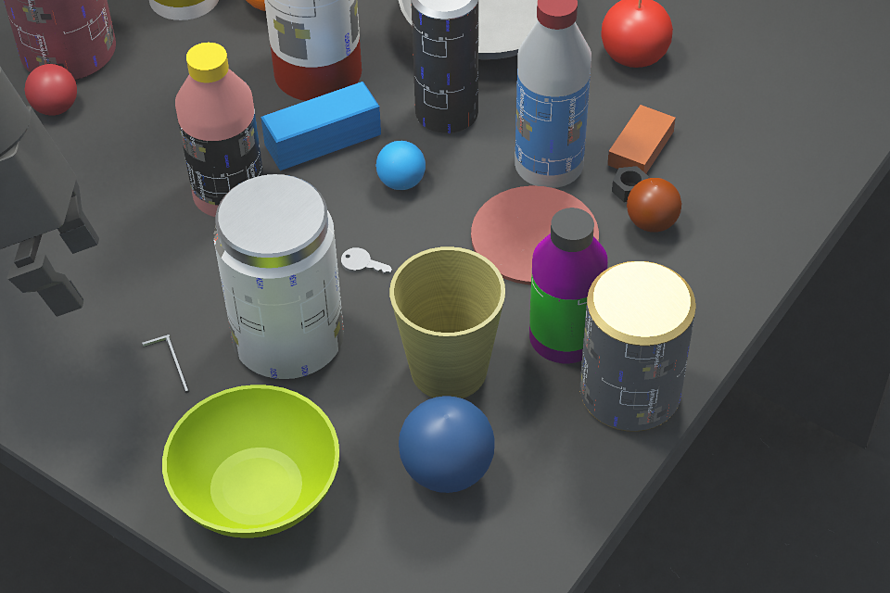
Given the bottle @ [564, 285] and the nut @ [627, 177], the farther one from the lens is the nut.
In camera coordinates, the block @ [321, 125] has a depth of 1.36 m.
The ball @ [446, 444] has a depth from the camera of 1.13 m.
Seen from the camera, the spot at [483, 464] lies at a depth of 1.15 m.
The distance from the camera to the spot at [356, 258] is 1.31 m.
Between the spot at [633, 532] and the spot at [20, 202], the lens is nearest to the spot at [20, 202].
